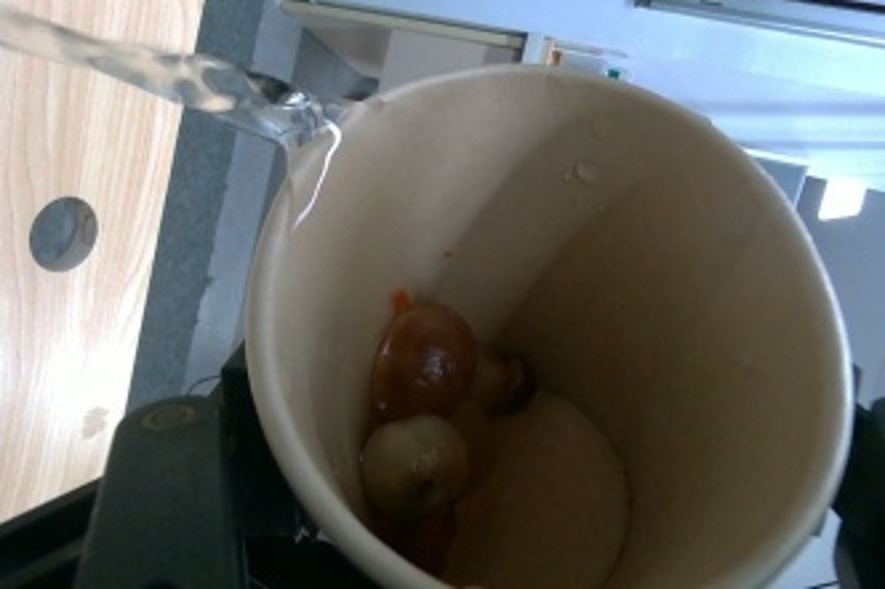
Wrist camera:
Q1. Could you tell me the width of the small round grey plug @ [62, 233]? Report lengths in cm. Roughly is fine. Write numbers in words.
A1. Four centimetres.

Q2. How far is the cup @ [646, 246] to the small round grey plug @ [62, 233]? Report lengths in cm. Roughly is fine. Write numbers in words.
A2. Thirty-nine centimetres.

Q3. Work out how far the cup @ [646, 246] is from the camera's viewpoint. Report lengths in cm. Roughly is fine. Write numbers in words.
A3. Twelve centimetres.

Q4. Say the depth of the small round grey plug @ [62, 233]. Report lengths in cm. Roughly is fine. Write numbers in words.
A4. Thirty-seven centimetres.

